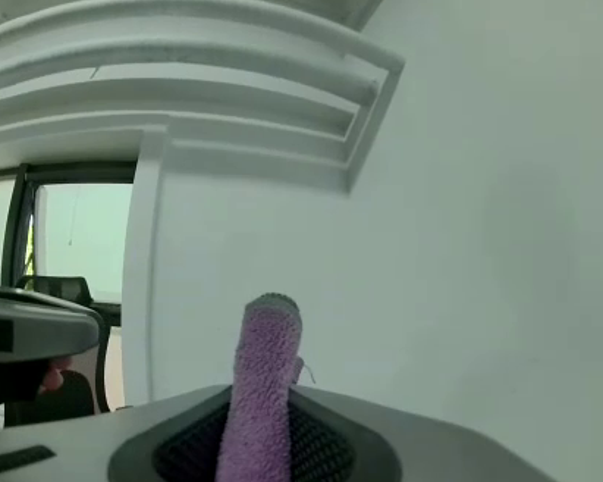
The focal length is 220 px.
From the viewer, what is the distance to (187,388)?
737mm

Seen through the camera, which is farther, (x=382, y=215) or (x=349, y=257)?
(x=349, y=257)

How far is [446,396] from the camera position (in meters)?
0.516

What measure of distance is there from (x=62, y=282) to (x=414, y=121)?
1.579 meters

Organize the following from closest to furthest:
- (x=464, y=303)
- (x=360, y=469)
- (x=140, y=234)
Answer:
(x=360, y=469)
(x=464, y=303)
(x=140, y=234)

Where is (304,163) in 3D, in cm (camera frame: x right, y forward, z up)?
(2.1, 111.1, 38.5)

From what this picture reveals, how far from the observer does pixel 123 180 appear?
934 millimetres

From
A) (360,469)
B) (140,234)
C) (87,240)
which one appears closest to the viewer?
(360,469)

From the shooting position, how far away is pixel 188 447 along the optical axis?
0.048 m

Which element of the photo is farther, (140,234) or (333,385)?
(333,385)

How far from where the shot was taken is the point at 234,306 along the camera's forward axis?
884mm

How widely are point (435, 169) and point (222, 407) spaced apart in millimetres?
837

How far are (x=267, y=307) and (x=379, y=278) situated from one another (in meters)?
0.878

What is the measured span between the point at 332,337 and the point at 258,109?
3.869 ft

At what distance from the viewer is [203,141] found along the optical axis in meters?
0.933

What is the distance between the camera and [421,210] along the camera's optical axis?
741 millimetres

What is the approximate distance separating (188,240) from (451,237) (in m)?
0.939

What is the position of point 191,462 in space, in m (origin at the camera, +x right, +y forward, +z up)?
(-0.035, 0.047, -0.076)

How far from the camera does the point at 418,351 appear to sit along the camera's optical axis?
2.157 ft

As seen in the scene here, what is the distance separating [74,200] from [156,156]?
0.621 metres

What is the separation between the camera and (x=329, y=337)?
101.1 cm

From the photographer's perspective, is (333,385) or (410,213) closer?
(410,213)

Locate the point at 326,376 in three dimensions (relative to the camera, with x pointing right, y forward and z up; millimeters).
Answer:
(144, 975, -659)
